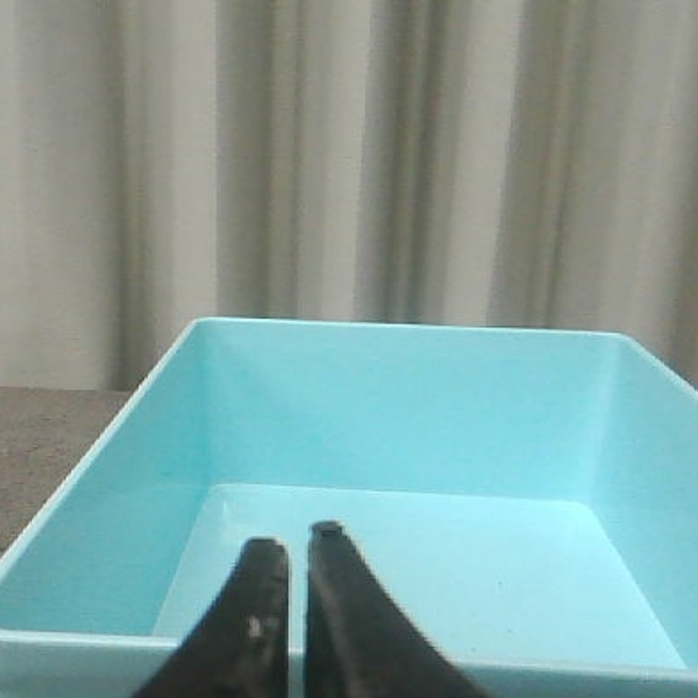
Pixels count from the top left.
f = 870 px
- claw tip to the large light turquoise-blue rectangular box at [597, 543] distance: 363mm
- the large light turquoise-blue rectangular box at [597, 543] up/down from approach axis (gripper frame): 155mm down
